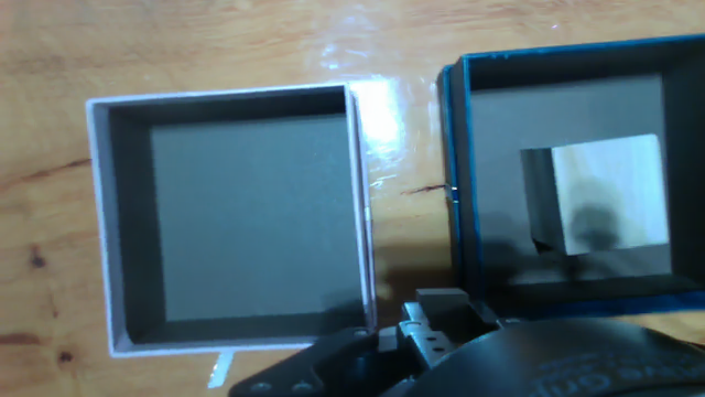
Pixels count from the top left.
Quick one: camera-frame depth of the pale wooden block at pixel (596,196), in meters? 0.276 meters
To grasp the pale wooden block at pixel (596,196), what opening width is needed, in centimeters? 7.8 centimeters
